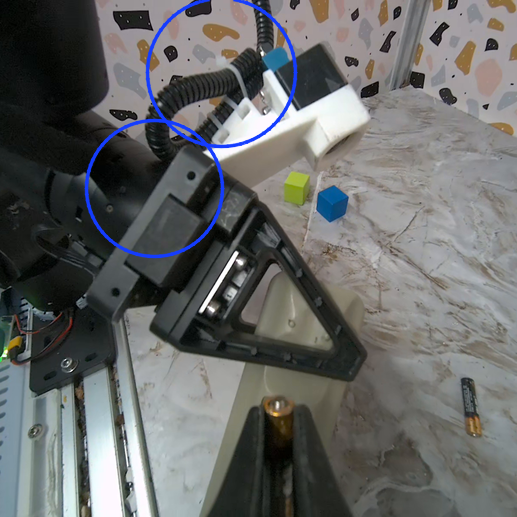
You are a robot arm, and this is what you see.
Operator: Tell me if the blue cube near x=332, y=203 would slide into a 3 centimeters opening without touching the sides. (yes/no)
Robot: no
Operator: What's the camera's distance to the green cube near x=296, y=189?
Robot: Maybe 41.4 centimeters.
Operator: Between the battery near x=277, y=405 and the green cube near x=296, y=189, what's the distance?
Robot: Around 35.1 centimeters.
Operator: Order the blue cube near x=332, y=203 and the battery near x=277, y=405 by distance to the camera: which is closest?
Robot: the battery
